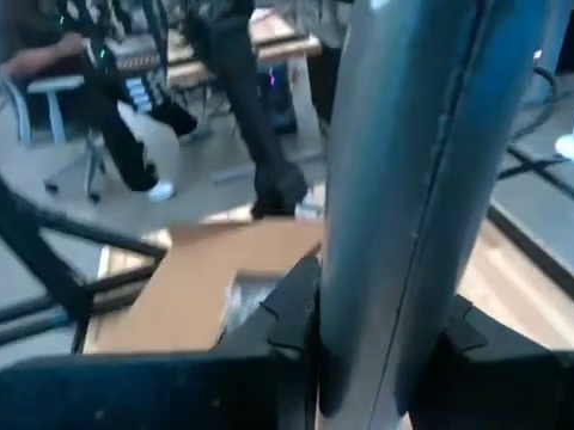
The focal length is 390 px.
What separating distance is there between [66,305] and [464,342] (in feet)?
2.321

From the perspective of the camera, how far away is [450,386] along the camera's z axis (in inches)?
2.41

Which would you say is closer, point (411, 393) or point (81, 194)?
point (411, 393)

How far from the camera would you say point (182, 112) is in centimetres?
279.4

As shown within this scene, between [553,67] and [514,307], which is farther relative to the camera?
[553,67]

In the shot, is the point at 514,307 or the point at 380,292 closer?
the point at 380,292

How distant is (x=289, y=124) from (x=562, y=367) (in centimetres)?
264.0

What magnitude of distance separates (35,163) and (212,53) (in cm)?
301.8

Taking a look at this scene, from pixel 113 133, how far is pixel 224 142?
29.97 inches

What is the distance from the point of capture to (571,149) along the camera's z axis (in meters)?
1.980

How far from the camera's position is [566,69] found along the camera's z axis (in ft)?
8.522

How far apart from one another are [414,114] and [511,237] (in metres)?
0.697

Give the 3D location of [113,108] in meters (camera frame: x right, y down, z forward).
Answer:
(-0.948, -0.589, 2.191)

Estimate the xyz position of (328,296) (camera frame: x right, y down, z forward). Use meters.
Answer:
(0.008, 0.015, 0.071)

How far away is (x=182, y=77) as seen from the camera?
186.2 centimetres

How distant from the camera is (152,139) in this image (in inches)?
116.54

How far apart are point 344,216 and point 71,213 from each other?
8.617 ft

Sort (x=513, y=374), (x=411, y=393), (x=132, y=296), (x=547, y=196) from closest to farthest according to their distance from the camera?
(x=513, y=374) → (x=411, y=393) → (x=132, y=296) → (x=547, y=196)

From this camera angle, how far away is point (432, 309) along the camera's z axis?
6.3cm

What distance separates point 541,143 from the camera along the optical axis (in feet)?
6.913

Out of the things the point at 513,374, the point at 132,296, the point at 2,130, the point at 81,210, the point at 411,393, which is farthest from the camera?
the point at 2,130

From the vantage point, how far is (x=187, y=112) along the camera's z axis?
111.10 inches

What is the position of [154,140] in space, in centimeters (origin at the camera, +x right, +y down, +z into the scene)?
(-97.4, -55.8, 295.4)
